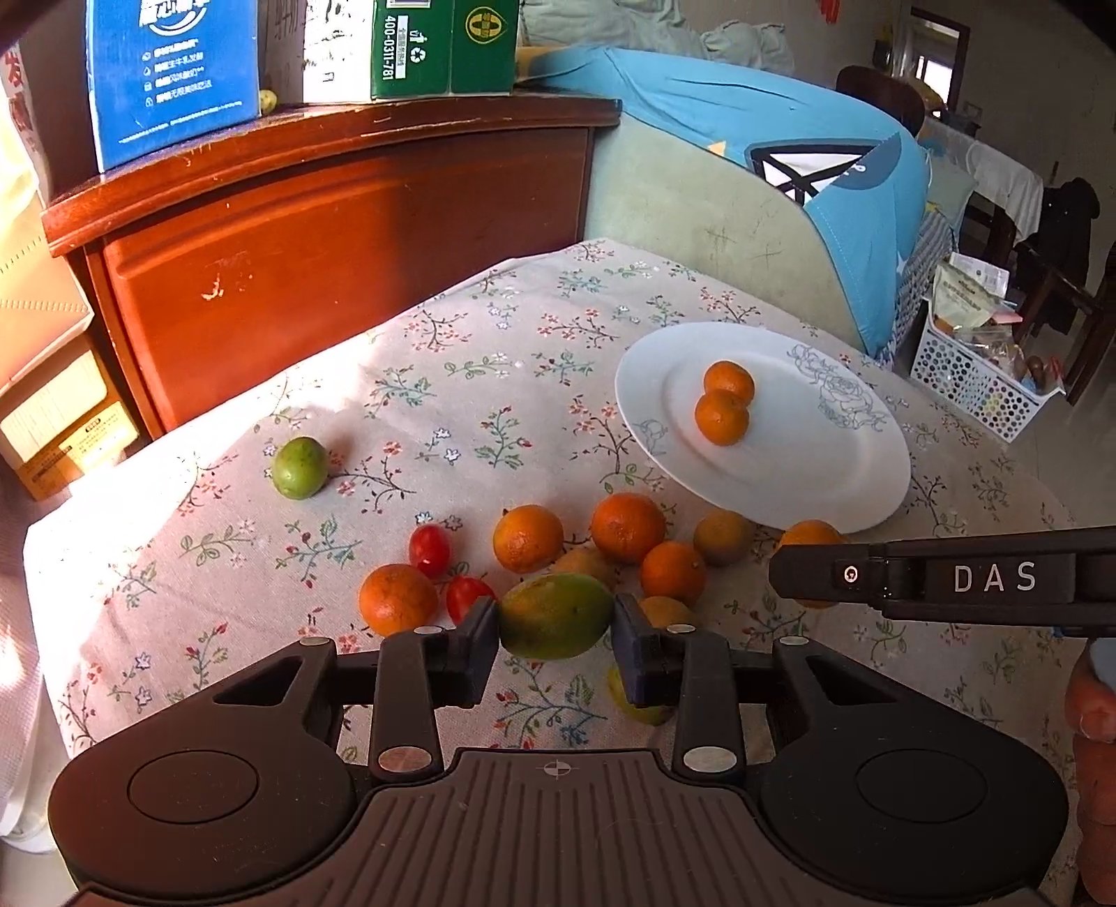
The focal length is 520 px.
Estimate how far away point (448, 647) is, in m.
0.11
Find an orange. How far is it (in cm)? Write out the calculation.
Location: (629, 524)
Endpoints: (602, 500), (650, 551)
Span in pixels = √((650 - 602)² + (551 - 500)²) = 70 px
Real span ≈ 3.1 cm
Distance from the camera = focal length × real span / span in pixels = 520 × 3.1 / 70 = 23.0 cm
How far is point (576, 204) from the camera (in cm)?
48.3
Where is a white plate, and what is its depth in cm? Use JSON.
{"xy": [823, 448], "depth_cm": 30.3}
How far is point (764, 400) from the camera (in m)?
0.33
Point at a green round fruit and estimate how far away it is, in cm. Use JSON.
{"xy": [300, 467], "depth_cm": 23.5}
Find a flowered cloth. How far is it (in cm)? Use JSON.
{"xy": [478, 405], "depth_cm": 31.6}
